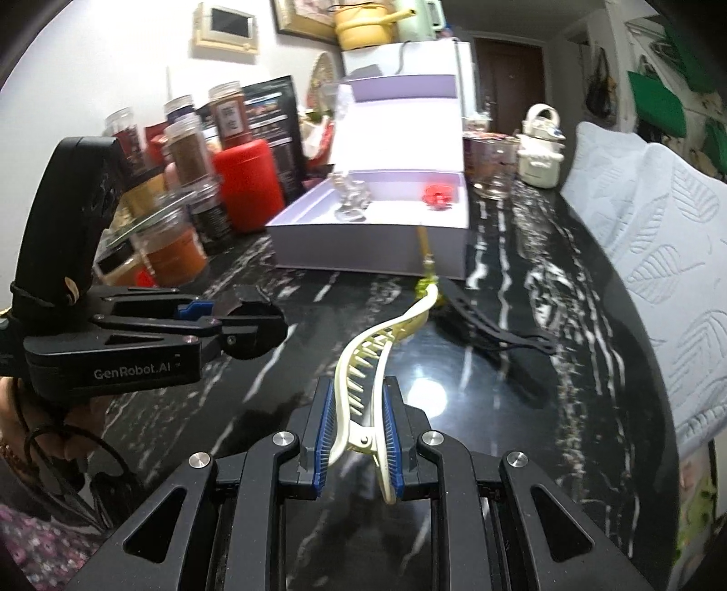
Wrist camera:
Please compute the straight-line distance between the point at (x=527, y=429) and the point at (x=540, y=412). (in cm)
1.8 cm

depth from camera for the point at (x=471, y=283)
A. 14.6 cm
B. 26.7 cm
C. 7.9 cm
B

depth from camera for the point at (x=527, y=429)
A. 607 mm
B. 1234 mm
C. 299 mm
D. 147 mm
D

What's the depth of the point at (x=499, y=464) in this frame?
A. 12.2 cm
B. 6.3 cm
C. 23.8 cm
B

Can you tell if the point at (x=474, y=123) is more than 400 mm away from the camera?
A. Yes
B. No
A

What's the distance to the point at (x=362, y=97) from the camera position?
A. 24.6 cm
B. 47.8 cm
B

